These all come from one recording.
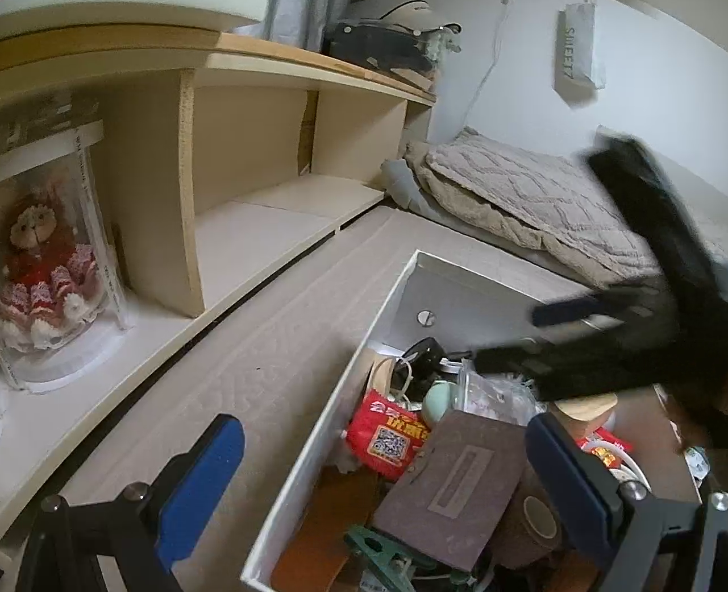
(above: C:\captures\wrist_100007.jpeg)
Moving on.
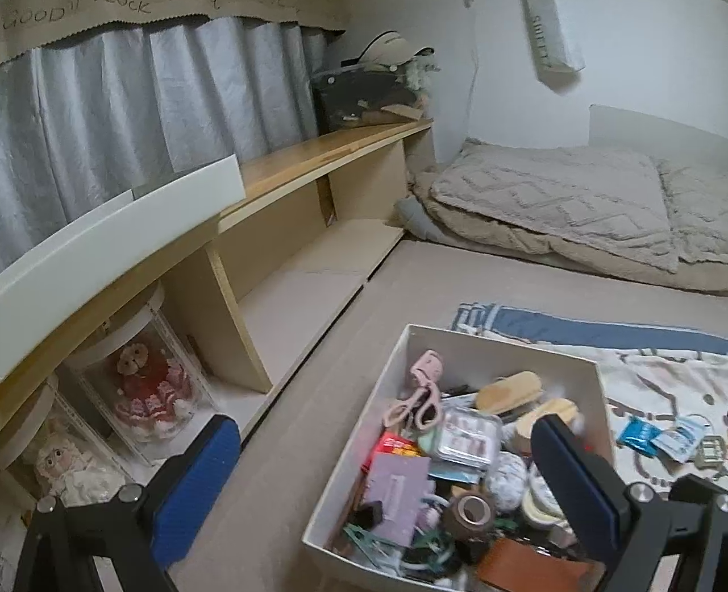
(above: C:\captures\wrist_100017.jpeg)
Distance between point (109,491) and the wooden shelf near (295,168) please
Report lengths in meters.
0.526
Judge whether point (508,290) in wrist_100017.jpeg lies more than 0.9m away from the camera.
No.
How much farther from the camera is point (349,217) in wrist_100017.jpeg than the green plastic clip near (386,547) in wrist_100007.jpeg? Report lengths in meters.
0.952
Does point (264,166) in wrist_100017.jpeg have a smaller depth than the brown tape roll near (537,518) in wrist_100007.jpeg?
No.
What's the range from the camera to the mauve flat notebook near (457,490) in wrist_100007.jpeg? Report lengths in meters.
0.165
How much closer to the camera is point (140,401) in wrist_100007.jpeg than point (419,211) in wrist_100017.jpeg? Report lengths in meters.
0.639
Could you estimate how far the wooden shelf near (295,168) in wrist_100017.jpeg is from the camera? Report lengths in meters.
0.500
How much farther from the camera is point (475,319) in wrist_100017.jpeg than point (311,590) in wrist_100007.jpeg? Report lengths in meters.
0.509
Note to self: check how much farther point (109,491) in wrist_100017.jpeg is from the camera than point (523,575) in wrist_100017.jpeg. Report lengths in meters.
0.100
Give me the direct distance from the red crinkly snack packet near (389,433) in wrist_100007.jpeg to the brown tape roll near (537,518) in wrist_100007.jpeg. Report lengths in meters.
0.110
